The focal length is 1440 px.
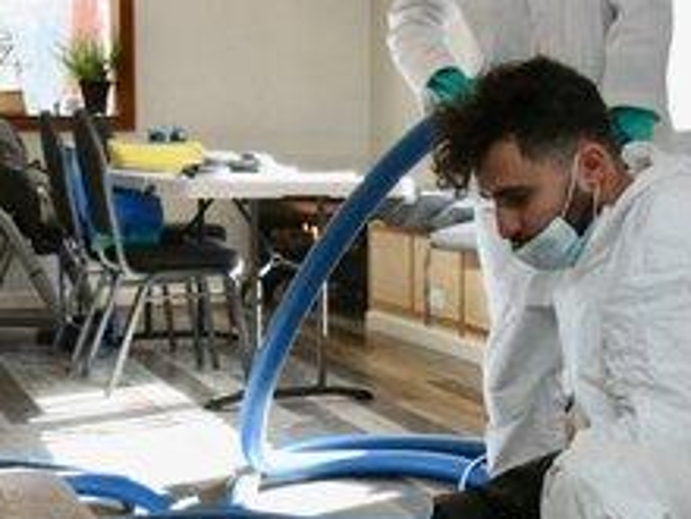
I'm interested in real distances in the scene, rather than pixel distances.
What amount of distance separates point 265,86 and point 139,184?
285 centimetres

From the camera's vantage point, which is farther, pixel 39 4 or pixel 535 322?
pixel 39 4

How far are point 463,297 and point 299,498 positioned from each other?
7.78ft

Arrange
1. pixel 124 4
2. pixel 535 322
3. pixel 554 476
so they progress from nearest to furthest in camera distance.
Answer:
pixel 554 476, pixel 535 322, pixel 124 4

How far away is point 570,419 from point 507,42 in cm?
79

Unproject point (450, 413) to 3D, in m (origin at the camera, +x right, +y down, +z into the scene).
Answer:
(0.35, 0.52, 4.79)

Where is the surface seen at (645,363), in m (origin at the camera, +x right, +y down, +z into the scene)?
(0.38, 0.13, 1.81)

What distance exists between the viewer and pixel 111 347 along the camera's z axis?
245 inches

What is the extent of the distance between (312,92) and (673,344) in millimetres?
6600

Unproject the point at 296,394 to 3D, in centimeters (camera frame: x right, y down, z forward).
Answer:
(-17, 48, 503)

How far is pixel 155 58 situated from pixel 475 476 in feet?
15.8

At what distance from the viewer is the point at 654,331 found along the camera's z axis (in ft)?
5.92

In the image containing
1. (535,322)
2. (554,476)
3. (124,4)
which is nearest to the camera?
(554,476)

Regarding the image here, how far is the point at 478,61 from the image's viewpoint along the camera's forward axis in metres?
3.16

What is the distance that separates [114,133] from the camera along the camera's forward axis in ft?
25.8

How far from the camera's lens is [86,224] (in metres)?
5.24

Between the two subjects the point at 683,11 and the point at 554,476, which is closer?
the point at 554,476

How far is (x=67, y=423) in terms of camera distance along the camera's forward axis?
4632 millimetres

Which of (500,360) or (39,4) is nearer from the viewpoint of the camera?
(500,360)

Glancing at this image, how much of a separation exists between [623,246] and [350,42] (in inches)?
259

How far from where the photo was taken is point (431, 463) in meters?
3.70

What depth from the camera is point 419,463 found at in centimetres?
371

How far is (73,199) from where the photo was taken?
5294 millimetres
